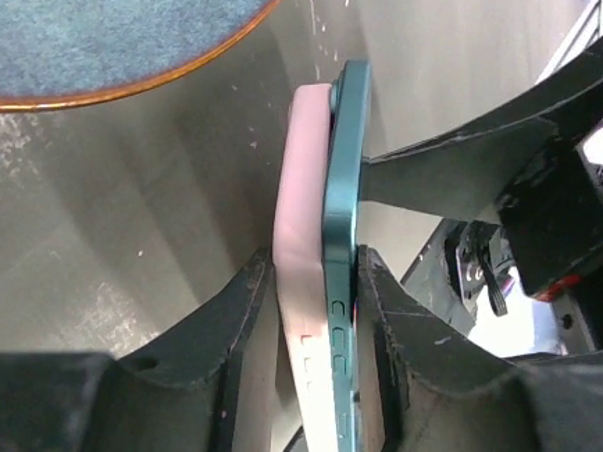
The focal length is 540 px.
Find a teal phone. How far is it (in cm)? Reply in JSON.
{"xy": [350, 100], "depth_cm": 14.5}
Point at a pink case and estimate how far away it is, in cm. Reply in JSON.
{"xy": [303, 173], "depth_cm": 13.3}
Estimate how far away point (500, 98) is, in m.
0.39
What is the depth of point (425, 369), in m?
0.07
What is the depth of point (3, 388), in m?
0.03
